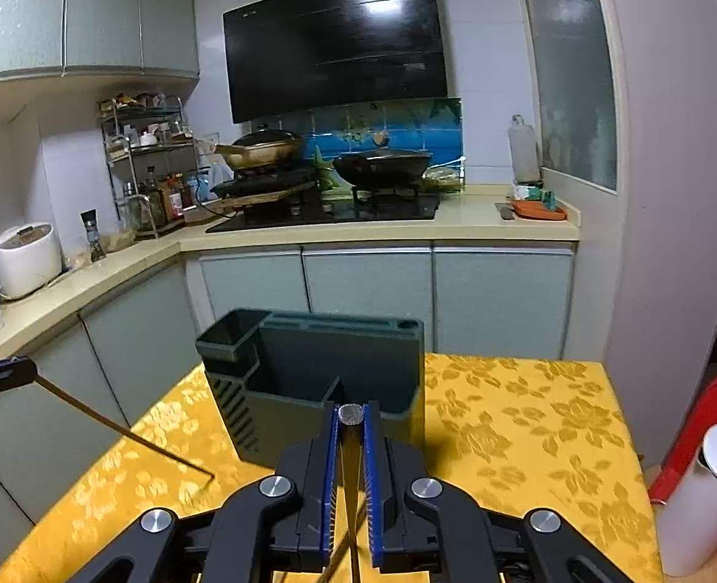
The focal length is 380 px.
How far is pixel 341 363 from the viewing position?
1.128ft

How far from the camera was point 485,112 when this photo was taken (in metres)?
1.289

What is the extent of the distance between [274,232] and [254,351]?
2.521 ft

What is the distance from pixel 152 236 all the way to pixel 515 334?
1315 mm

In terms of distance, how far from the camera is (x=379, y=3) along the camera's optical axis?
1.090 meters

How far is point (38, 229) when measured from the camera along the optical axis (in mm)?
878

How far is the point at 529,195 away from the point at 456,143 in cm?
35.2

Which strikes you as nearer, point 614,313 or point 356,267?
point 614,313

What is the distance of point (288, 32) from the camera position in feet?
3.934

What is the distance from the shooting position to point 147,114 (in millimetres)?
1294

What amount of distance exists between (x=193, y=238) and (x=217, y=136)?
69.4 centimetres

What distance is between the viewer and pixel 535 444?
0.376 meters

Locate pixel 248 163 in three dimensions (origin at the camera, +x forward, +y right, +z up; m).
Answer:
(1.200, -0.367, 0.437)

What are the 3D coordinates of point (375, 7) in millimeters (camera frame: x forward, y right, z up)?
(1102, 68, 1037)

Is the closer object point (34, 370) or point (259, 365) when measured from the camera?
point (34, 370)

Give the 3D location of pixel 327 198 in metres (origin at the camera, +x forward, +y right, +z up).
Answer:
(1.529, -0.128, 0.384)

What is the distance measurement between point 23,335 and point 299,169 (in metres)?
1.030

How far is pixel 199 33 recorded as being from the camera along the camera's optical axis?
1.376 m

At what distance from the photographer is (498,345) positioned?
103.5 centimetres

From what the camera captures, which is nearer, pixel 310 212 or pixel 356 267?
pixel 356 267

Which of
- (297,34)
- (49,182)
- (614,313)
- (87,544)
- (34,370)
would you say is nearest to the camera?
(34,370)

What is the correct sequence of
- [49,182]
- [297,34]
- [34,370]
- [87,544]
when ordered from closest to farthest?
[34,370]
[87,544]
[49,182]
[297,34]

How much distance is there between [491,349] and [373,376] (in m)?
0.802
